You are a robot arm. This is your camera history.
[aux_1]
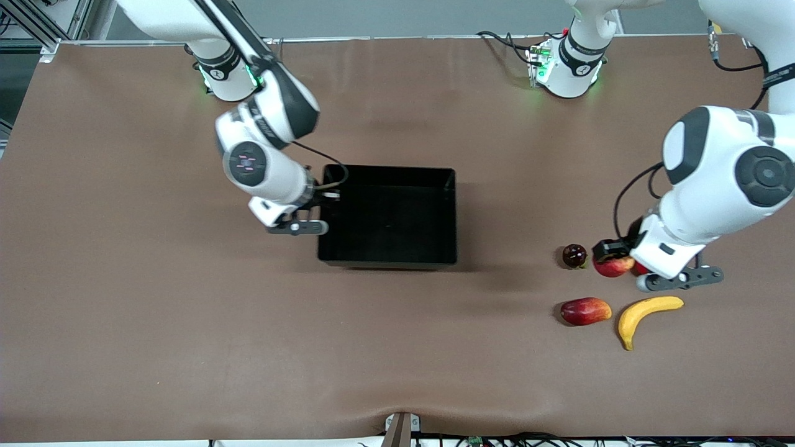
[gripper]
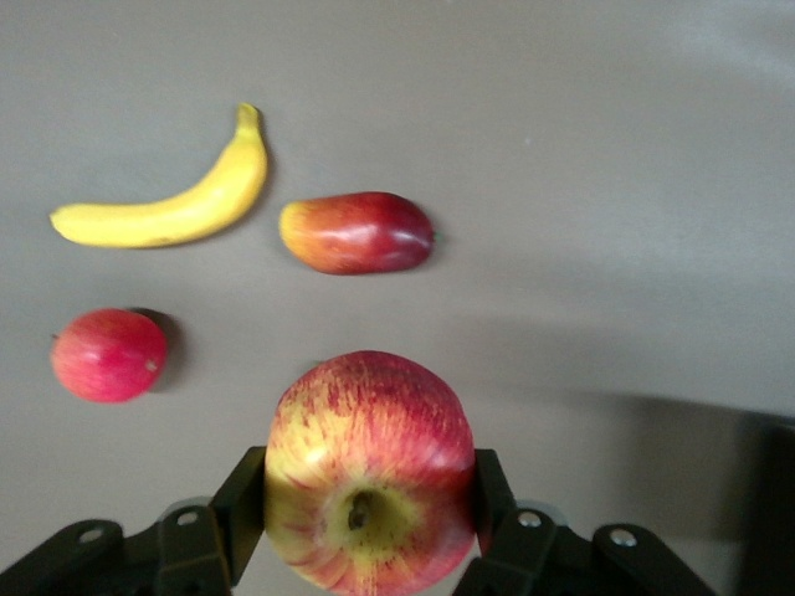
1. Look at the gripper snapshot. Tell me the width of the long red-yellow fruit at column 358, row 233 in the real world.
6.0 cm
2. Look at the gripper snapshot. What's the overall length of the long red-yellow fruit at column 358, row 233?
11.6 cm
